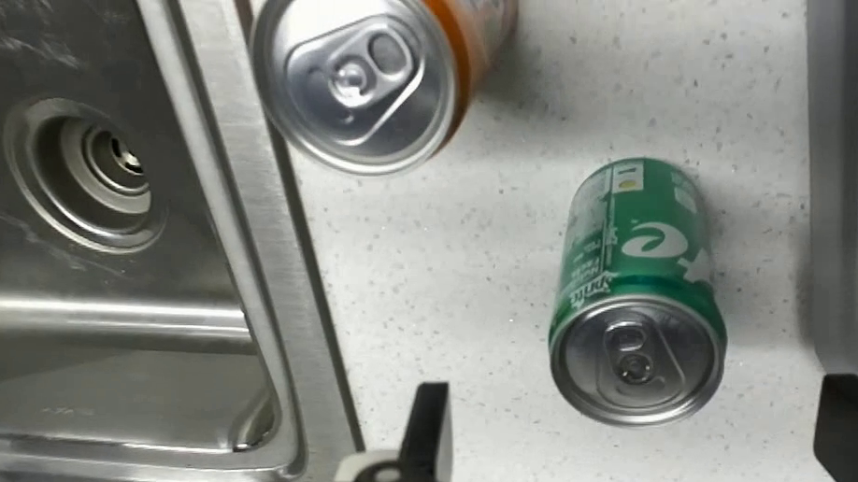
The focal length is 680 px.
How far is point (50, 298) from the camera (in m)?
0.539
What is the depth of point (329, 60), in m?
0.172
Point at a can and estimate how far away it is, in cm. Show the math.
Pixel: (635, 279)
Edge pixels: (557, 291), (713, 291)
Apparent size = 713 - 557 = 156 px
Real size ≈ 4.9 cm
Depth = focal length · real size / apparent size = 680 · 4.9 / 156 = 21.4 cm
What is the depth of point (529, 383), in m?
0.363
